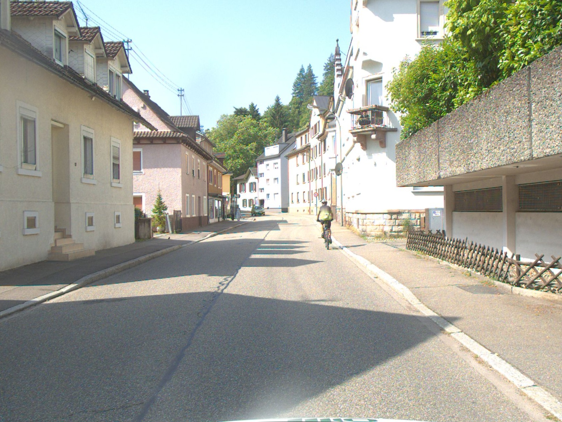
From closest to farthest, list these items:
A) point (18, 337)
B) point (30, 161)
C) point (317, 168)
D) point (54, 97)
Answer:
1. point (18, 337)
2. point (30, 161)
3. point (54, 97)
4. point (317, 168)

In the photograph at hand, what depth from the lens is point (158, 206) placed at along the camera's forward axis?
3391 cm

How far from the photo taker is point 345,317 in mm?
8018

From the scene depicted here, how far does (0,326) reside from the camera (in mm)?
8754

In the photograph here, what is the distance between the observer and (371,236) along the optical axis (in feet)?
87.4

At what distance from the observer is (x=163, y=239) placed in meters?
29.3

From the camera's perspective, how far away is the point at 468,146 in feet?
36.3

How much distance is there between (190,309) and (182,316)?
21.4 inches

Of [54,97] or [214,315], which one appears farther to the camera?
[54,97]

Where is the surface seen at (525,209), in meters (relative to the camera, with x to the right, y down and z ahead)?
(5.58, -0.04, 12.72)

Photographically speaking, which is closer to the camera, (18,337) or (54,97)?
(18,337)

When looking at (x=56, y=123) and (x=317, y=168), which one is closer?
(x=56, y=123)

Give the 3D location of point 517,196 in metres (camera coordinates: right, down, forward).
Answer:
(5.50, -0.31, 13.01)

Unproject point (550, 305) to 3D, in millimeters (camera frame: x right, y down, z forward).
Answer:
(4046, 1351, 8386)

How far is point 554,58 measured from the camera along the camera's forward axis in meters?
7.40

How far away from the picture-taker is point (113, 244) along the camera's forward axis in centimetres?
2218

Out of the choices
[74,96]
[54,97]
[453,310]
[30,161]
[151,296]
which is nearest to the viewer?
[453,310]

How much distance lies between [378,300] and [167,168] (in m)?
28.0

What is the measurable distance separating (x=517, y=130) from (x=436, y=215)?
14177mm

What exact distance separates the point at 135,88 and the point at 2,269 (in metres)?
28.4

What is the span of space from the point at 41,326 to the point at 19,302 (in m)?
2.47

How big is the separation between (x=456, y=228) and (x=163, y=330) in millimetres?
12518

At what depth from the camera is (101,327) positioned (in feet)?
25.7
